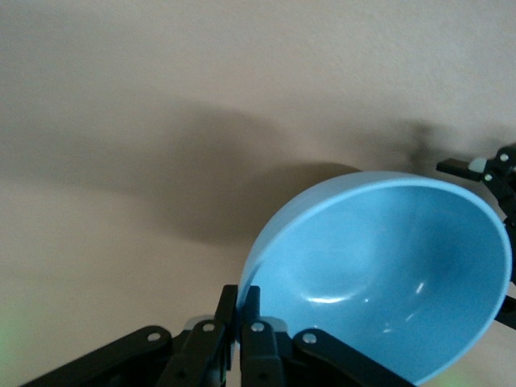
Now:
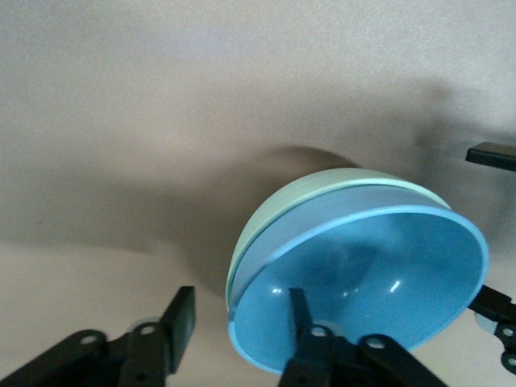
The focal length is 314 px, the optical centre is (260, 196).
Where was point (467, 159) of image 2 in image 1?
[437, 169]
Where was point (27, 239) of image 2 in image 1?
[159, 218]
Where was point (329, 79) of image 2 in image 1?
[352, 122]
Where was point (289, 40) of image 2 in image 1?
[329, 100]
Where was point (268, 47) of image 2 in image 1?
[316, 104]
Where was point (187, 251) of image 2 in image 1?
[257, 229]
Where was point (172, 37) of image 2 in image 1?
[261, 100]
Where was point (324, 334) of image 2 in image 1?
on the gripper
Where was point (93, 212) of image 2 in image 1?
[202, 202]
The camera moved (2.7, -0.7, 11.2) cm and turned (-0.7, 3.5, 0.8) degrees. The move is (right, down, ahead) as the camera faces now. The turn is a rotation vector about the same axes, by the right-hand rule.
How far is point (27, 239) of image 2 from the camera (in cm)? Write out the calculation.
In image 1: (159, 218)
Lens distortion: small
Corrected for the turn = (159, 218) rotated by (0.7, -3.5, -0.8) degrees = (138, 216)
Disparity in x = 138 - 27 = 111 px
Pixels from centre = 138 - 260 = -122 px
Depth = (focal length · move right - pixels from centre · move ahead) / disparity = (314 · 2.7 - (-122) · 11.2) / 111 = (847.8 - (-1366.4)) / 111 = 2214.2 / 111 = 19.9 cm
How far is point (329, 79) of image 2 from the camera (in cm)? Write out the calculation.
In image 1: (352, 122)
Lens distortion: small
Corrected for the turn = (352, 122) rotated by (0.7, -3.5, -0.8) degrees = (331, 118)
Disparity in y = 118 - 79 = 39 px
Pixels from centre = 118 - 196 = -78 px
Depth = (focal length · move down - pixels from centre · move ahead) / disparity = (314 · (-0.7) - (-78) · 11.2) / 39 = (-219.8 - (-873.6)) / 39 = 653.8 / 39 = 16.8 cm
